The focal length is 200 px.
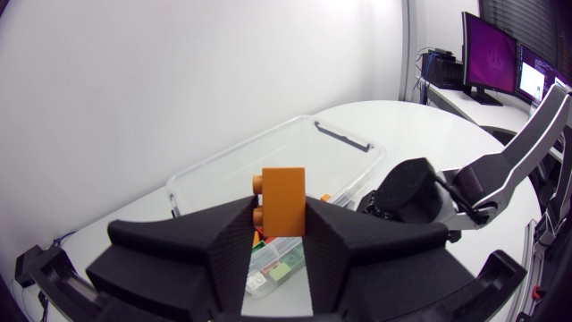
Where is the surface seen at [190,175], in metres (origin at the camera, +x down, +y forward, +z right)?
(0.045, 0.281, -0.130)

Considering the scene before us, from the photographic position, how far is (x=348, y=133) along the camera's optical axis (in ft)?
1.042

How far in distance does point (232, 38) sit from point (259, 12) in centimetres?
12.3

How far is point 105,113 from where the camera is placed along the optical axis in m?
0.363

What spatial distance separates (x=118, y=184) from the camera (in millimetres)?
440

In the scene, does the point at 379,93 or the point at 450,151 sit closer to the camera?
the point at 450,151

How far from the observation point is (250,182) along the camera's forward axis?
350 mm

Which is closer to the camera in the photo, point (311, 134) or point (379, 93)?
point (311, 134)

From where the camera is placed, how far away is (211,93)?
53.0cm

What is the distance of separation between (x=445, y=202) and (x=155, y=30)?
61.8 centimetres

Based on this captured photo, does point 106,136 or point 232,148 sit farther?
point 106,136

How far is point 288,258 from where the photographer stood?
25.3cm

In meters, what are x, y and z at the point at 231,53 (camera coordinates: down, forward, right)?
(-0.259, 0.516, -0.130)

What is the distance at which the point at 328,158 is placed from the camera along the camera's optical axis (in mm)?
370

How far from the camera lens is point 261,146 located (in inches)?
13.54

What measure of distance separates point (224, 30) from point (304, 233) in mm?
547

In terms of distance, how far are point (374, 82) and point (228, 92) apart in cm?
84.4

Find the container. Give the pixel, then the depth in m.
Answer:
(223,161), 0.310 m

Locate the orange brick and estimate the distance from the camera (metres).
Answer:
[285,193], 0.097 metres
